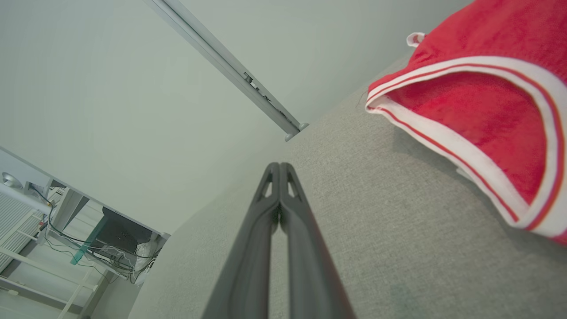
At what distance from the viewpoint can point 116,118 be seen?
789 millimetres

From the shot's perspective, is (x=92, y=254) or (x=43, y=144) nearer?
(x=43, y=144)

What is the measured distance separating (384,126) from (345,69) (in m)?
0.447

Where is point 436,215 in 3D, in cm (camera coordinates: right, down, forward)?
(12.3, 4.8, 17.0)

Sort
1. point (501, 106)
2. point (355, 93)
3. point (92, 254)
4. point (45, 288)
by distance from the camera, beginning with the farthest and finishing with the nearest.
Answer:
1. point (45, 288)
2. point (92, 254)
3. point (355, 93)
4. point (501, 106)

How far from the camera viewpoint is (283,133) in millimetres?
808

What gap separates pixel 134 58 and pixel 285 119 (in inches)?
20.18

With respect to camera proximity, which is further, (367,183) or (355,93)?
(355,93)

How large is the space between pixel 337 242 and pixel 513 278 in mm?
129

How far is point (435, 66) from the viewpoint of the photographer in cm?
17.4

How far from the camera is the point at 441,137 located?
17.0 centimetres

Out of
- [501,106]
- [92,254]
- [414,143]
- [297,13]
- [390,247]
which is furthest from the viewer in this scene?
[92,254]

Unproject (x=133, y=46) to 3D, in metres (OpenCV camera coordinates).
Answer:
(-0.448, -0.328, 0.637)

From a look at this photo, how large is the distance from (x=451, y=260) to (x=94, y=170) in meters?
1.266

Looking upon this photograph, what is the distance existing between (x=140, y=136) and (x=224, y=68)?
45.4cm

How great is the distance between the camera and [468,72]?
0.520 ft

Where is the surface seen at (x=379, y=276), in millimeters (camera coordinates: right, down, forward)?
(79, 99, 174)

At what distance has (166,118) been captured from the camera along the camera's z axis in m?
0.785

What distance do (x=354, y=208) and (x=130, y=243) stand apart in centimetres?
215.1

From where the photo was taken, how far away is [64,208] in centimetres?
111.8

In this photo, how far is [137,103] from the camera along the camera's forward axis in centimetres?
75.0

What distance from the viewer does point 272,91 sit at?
2.329ft

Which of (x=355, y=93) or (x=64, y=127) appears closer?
(x=355, y=93)
